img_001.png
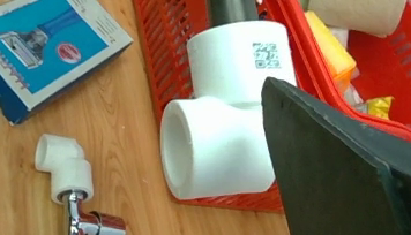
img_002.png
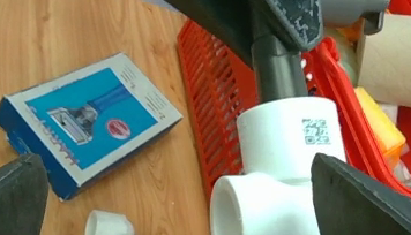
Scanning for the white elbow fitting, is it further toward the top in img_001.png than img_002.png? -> Yes
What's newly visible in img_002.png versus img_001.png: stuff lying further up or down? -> Up
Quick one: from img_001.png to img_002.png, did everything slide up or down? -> Down
